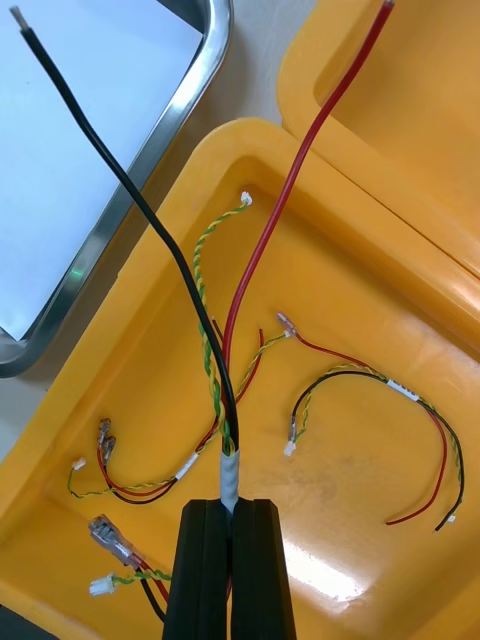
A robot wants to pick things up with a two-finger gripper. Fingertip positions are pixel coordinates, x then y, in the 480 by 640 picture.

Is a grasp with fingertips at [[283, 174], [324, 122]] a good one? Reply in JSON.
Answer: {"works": false, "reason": "too_narrow"}

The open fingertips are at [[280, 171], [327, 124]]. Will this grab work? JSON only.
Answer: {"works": false, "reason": "too_narrow"}

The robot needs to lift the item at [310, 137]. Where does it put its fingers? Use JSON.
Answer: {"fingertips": [[276, 132], [330, 164]]}

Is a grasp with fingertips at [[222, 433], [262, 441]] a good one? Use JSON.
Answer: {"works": false, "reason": "misses"}

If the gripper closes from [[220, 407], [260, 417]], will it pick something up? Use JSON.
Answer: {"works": false, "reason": "misses"}

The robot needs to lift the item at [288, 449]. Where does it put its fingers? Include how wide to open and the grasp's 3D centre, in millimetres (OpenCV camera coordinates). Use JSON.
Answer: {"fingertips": [[282, 472], [305, 380]], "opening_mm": 69, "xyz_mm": [41, 73, 264]}

